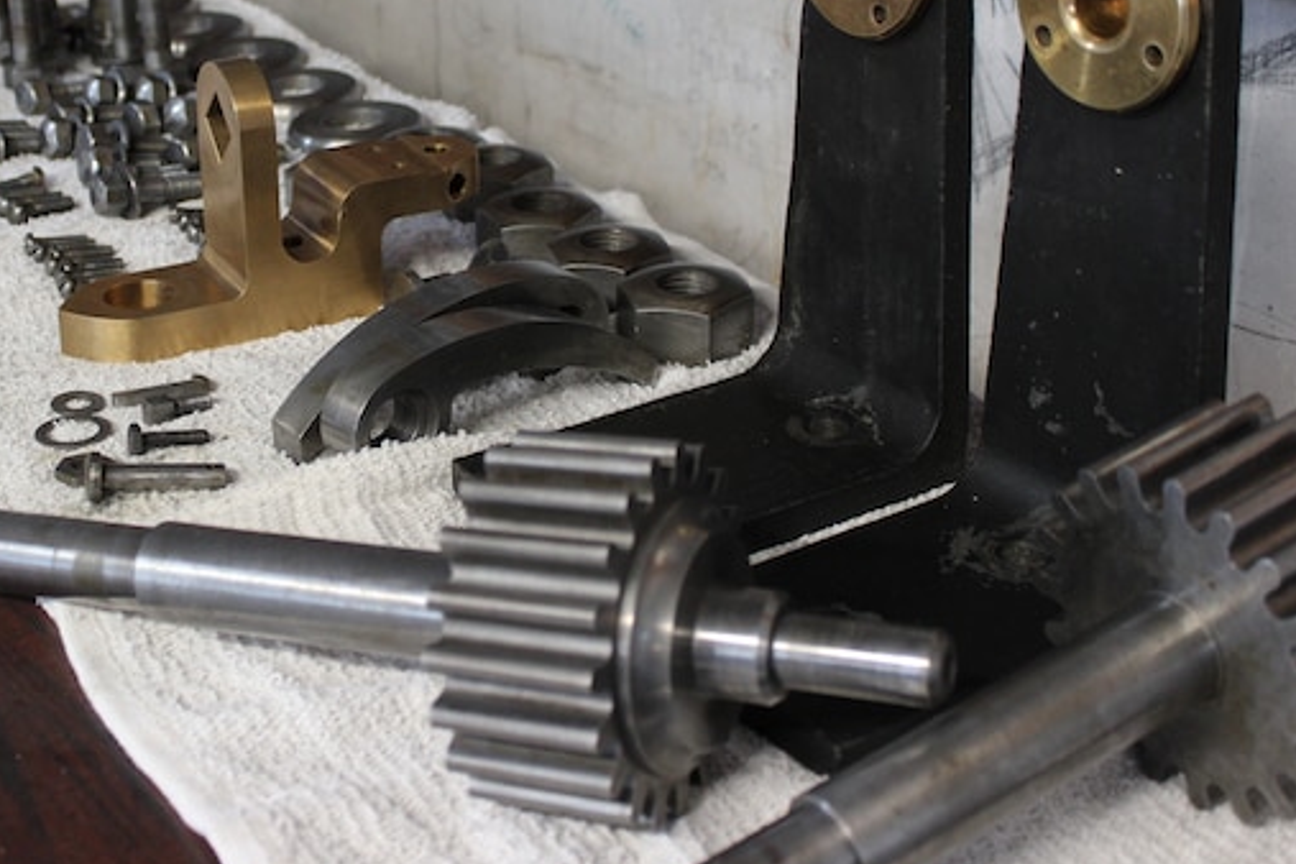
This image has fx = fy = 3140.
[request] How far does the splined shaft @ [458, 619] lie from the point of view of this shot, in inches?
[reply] 39.7 inches from the camera.
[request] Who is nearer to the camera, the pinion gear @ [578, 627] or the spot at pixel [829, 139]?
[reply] The pinion gear @ [578, 627], it seems.
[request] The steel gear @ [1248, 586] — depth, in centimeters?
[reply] Close to 97.1 centimeters.
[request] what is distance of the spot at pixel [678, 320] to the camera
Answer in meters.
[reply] The camera is 1.358 meters from the spot at pixel [678, 320].
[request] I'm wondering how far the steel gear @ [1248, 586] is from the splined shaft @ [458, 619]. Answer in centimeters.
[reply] ~24.6 centimeters
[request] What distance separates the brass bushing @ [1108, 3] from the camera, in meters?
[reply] It's 1.088 meters away.
